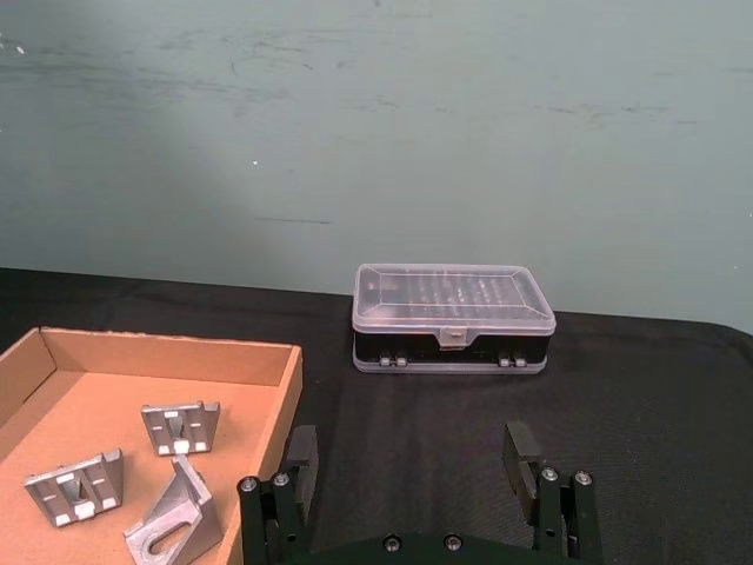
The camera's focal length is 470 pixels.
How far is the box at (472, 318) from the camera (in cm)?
36.1
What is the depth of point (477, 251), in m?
0.719
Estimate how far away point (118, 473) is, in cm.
26.9
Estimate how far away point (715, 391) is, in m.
0.363
